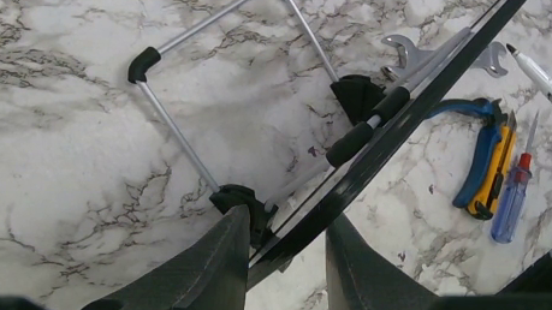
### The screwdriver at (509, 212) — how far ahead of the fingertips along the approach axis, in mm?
210 millimeters

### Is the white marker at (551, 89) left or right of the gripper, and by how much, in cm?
right 15.1 centimeters

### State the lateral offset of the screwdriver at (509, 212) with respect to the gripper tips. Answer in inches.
right 9.1 inches

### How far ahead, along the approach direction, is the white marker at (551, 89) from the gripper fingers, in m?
0.128 meters

